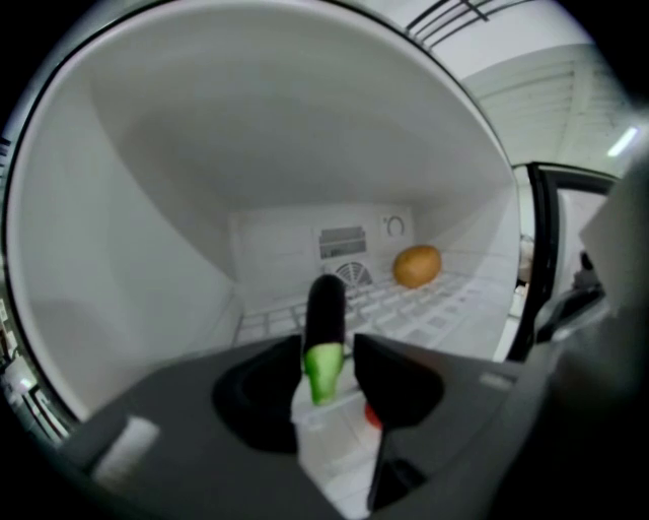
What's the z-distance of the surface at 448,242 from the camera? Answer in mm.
Around 236 millimetres.

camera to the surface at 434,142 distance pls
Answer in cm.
Around 7.5 centimetres.

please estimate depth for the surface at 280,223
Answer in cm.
Around 21.3 centimetres.

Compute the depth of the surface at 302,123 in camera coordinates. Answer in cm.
Around 5.9 centimetres.

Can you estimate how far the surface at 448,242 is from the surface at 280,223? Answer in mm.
Around 294 millimetres.

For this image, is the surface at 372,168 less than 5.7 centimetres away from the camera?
No.

